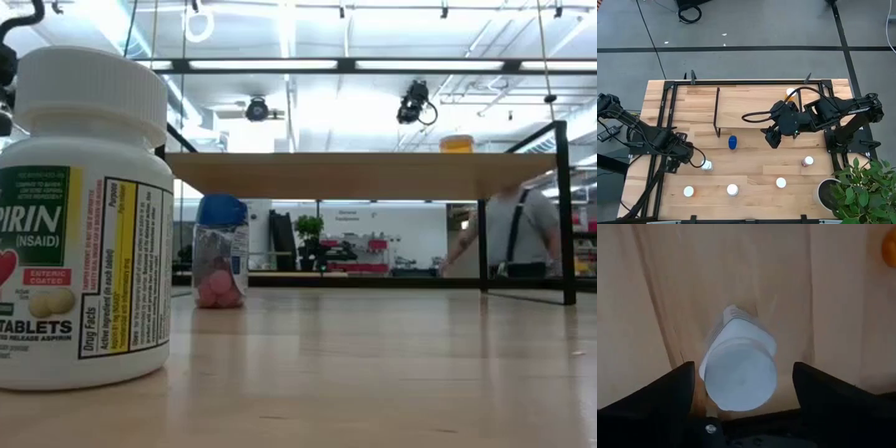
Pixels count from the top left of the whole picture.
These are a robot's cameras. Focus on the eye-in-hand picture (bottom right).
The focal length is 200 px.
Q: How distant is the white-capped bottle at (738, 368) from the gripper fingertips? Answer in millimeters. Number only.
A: 8
